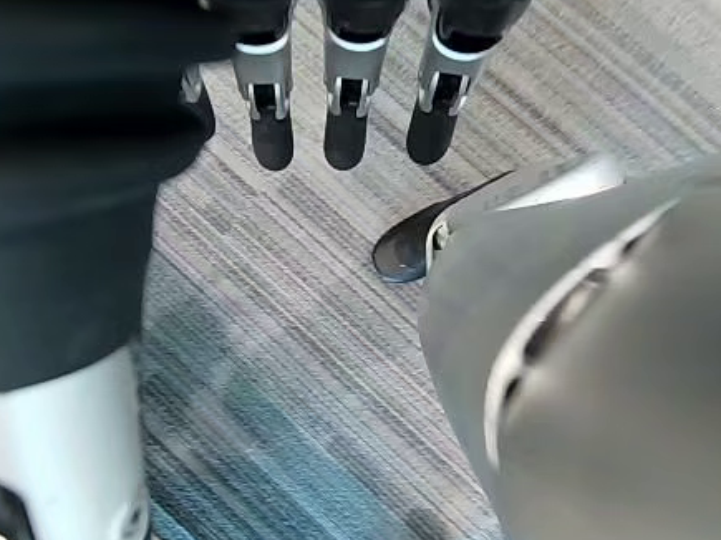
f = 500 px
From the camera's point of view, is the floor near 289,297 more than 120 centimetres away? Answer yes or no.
No.

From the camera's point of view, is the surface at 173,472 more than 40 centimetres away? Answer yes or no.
Yes.

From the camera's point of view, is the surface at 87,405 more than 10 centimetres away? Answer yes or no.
No.

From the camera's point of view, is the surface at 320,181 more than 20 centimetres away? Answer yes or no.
Yes.

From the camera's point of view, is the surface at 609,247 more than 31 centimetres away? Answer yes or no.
No.

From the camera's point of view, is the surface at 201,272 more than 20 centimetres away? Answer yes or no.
Yes.

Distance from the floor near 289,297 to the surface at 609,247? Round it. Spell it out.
Forty-four centimetres.

